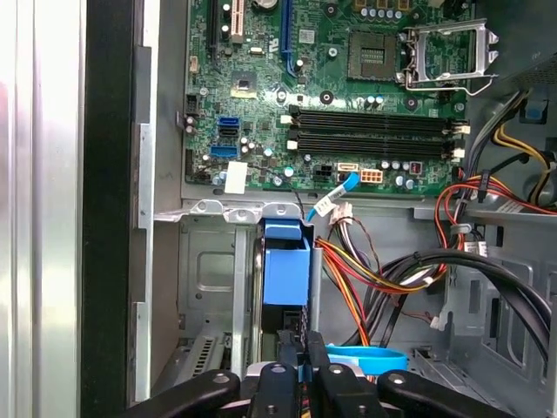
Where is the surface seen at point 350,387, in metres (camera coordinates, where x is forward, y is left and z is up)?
(0.095, -0.020, -0.048)

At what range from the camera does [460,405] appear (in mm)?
90

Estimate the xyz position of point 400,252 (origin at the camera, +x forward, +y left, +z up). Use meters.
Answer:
(0.315, -0.112, -0.036)

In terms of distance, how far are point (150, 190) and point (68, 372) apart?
27.3cm

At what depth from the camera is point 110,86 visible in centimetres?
13.6

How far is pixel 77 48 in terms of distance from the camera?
0.991 ft

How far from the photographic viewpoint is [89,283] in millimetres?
139

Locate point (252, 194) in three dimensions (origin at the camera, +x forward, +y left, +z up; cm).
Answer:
(30.0, 2.2, 1.6)

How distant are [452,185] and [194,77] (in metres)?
0.232

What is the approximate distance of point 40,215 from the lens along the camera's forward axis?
12.14 inches

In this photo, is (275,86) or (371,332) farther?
(275,86)

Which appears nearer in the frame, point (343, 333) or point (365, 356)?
point (365, 356)

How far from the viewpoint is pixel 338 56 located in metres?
0.293

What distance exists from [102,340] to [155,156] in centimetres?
8.0

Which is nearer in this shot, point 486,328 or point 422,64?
point 422,64

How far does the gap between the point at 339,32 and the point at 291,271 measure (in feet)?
0.752

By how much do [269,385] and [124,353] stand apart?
0.077 metres

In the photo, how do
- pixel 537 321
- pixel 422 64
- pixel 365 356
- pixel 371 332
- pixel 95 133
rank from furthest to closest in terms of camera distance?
pixel 422 64, pixel 371 332, pixel 537 321, pixel 365 356, pixel 95 133

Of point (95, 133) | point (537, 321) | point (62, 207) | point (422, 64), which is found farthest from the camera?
point (62, 207)

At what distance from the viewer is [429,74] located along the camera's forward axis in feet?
0.971

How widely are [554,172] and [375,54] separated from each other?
19.8cm

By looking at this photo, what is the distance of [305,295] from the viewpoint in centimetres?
16.1

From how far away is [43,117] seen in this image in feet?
0.997
